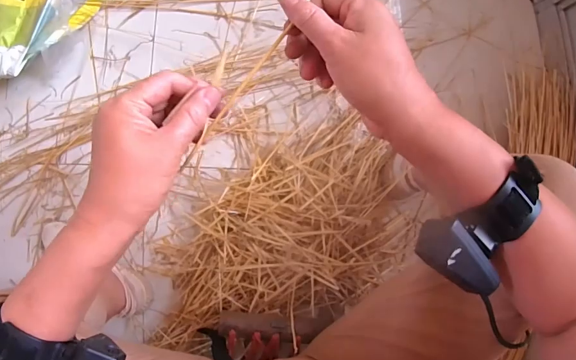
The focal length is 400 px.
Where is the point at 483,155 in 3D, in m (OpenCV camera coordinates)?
(0.126, -0.017, 0.232)

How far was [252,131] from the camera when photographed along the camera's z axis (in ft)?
2.281

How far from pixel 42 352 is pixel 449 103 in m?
0.759

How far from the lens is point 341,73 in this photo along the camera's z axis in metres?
0.239

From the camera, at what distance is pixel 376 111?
24.0cm

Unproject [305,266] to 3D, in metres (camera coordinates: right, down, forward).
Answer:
(0.027, 0.126, 0.572)

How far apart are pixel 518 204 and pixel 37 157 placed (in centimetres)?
74.6

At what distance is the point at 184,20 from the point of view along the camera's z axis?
2.276 feet

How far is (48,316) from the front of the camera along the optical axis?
8.07 inches

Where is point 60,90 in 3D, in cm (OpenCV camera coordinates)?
(-42.9, -18.0, 65.5)

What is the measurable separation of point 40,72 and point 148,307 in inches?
19.84

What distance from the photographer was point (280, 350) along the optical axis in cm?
54.3

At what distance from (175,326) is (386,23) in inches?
22.35

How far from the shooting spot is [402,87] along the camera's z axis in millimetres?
229

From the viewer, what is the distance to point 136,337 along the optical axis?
25.03 inches

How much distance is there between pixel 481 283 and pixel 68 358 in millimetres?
291

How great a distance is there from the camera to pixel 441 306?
0.354 meters
